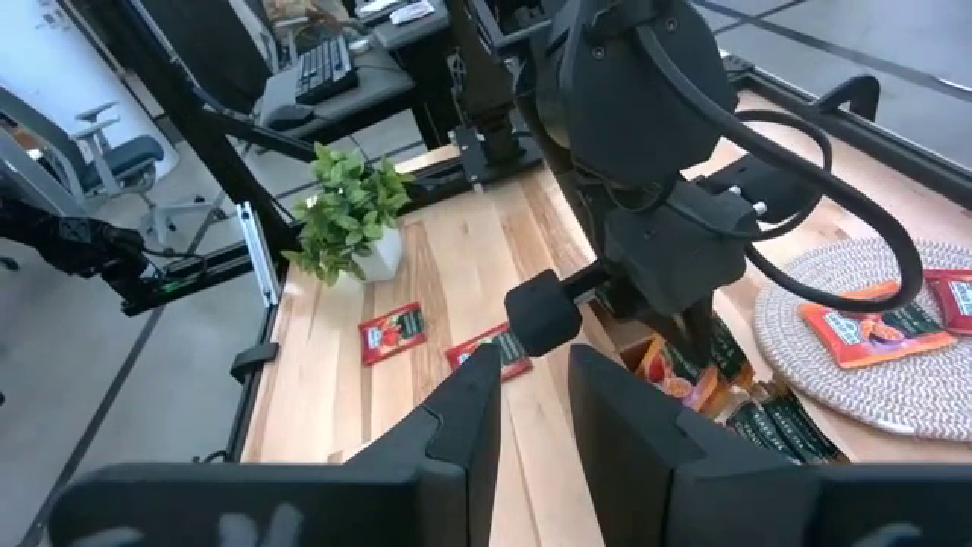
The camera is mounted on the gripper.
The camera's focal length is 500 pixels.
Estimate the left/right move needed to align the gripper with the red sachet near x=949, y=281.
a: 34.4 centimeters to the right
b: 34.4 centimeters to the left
a
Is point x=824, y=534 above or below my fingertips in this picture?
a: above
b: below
b
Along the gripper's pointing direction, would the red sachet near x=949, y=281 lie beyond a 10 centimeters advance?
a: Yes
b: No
a
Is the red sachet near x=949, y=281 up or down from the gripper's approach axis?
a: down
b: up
a
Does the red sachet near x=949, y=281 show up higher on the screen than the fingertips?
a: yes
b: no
a
